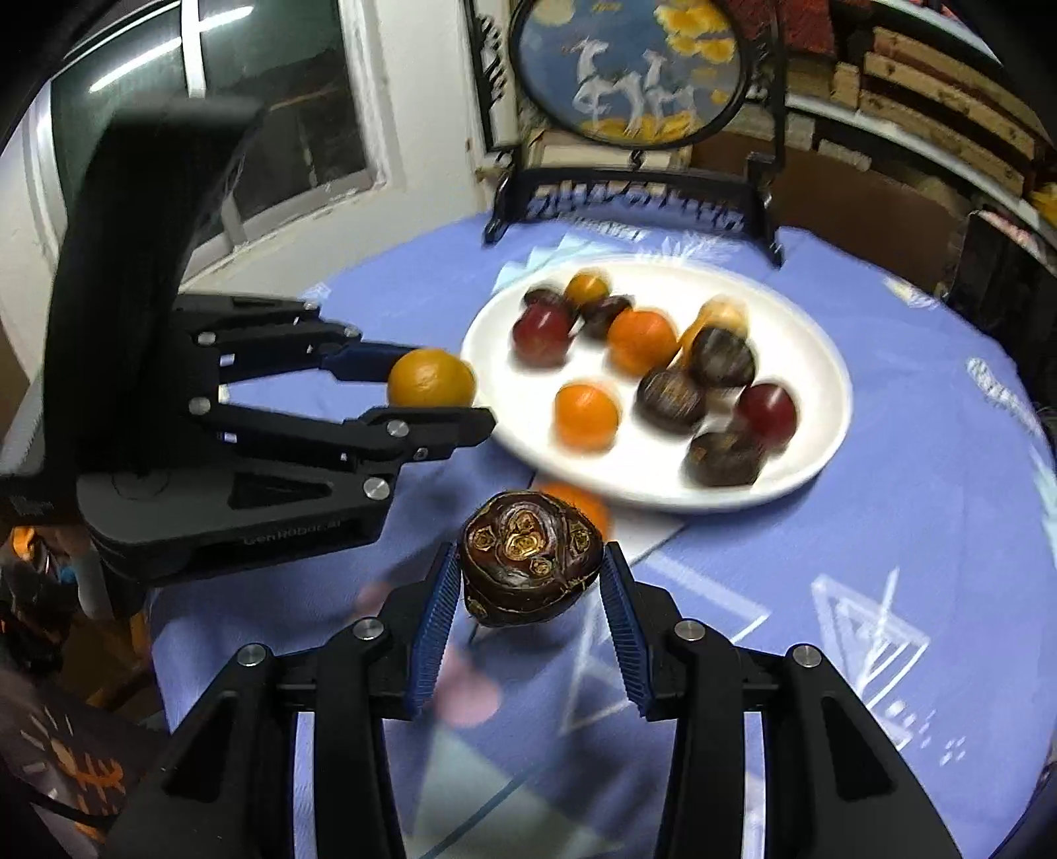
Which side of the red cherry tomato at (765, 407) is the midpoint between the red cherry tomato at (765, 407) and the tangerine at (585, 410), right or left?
left
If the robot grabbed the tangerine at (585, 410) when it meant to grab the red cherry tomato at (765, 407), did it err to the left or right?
left
